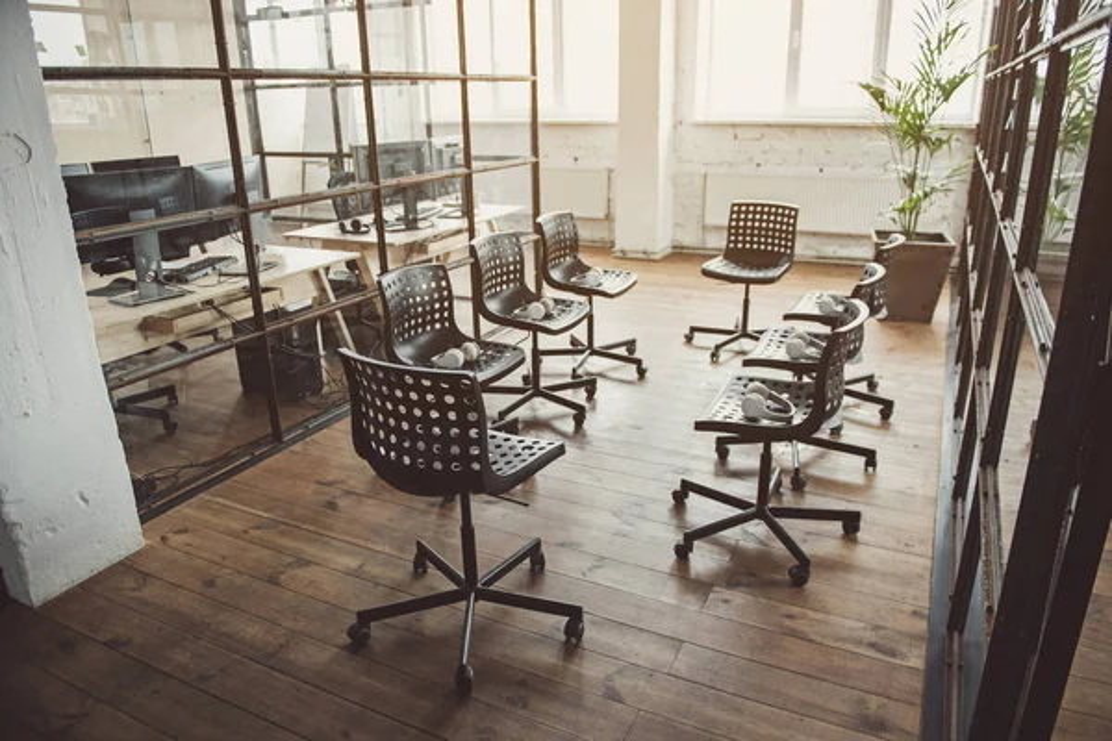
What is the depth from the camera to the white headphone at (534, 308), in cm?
358.0
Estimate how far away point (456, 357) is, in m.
2.857
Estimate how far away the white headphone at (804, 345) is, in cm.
293.2
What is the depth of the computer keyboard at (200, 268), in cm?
352.5
